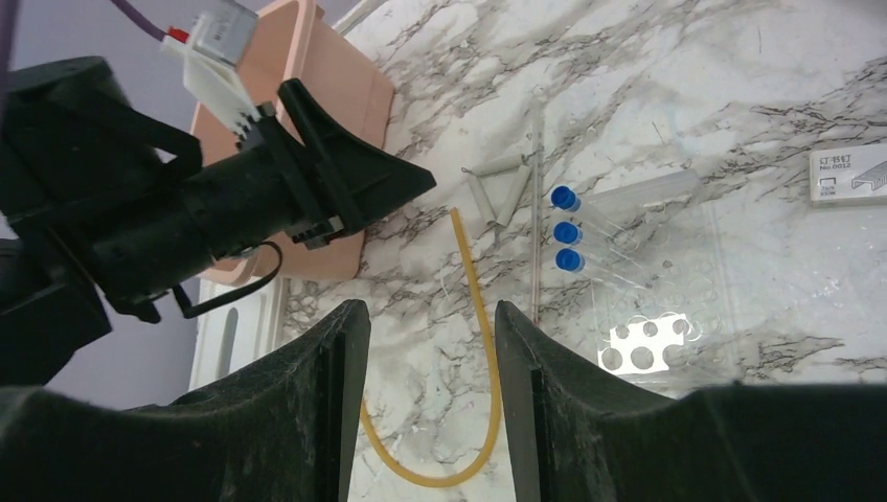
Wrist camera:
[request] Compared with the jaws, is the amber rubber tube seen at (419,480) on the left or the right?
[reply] left
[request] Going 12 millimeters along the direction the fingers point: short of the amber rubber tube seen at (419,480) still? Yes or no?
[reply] yes
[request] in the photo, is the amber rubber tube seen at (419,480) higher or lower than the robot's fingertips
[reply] lower
